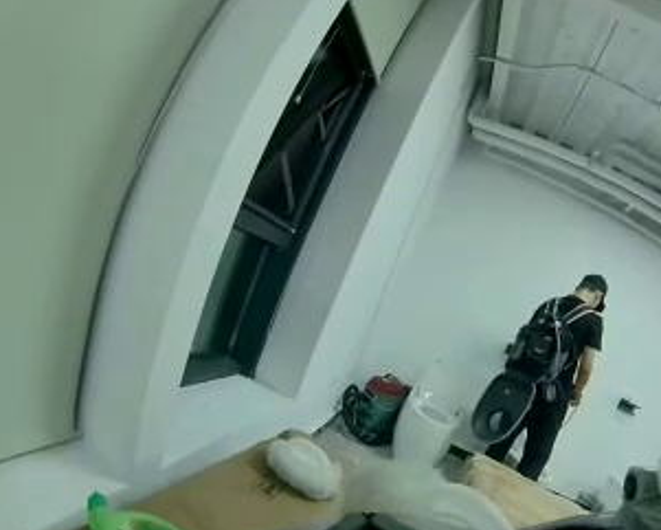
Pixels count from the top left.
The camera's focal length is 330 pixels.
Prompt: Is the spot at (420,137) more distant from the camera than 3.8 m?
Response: Nope

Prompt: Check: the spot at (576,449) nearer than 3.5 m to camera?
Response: Yep

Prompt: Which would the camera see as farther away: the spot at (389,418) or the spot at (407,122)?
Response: spot at (389,418)

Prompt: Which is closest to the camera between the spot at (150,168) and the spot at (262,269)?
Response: spot at (150,168)

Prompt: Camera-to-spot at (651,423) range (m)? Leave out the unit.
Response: 1.88

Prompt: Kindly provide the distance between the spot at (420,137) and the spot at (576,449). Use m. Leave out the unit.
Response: 2.75

